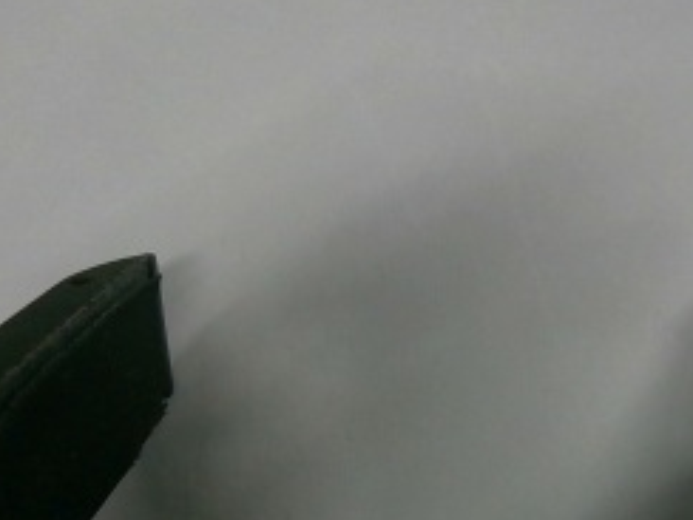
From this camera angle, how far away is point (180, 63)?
0.137 m

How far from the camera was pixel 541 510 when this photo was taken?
95 mm

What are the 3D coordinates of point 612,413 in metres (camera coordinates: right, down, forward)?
(0.044, 0.026, 0.099)

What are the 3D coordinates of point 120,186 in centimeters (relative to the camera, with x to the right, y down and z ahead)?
(-4.4, -1.5, 12.5)

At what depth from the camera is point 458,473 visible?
0.324 feet

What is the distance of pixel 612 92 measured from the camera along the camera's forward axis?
12.3cm

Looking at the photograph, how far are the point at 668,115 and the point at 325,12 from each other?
7.8 centimetres

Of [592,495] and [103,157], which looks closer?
[592,495]

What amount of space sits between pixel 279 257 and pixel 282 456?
35 mm

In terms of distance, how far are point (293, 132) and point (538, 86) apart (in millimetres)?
52

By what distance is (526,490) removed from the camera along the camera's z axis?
9.7cm

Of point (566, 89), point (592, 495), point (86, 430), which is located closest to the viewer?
point (86, 430)

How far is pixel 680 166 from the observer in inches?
4.54

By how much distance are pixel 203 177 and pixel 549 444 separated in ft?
0.264

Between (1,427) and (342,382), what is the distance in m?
0.056

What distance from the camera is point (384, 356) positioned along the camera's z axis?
107mm

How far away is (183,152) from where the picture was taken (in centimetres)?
12.7

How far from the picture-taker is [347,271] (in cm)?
11.4

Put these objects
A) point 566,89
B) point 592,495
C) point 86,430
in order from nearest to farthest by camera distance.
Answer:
1. point 86,430
2. point 592,495
3. point 566,89

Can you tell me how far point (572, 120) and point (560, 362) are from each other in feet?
0.166

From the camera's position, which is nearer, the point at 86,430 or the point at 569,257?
the point at 86,430

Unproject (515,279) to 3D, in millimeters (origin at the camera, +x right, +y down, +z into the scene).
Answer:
(31, 4, 110)

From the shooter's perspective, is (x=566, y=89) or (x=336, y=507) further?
(x=566, y=89)
